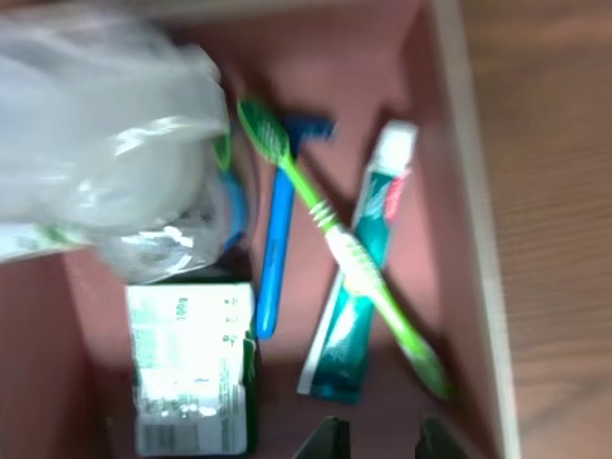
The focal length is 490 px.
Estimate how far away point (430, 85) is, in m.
0.25
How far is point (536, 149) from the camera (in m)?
0.26
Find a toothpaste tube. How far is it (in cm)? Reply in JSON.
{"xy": [335, 365], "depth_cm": 25.4}
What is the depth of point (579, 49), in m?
0.25
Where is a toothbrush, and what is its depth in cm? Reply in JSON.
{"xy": [258, 121], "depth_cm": 21.8}
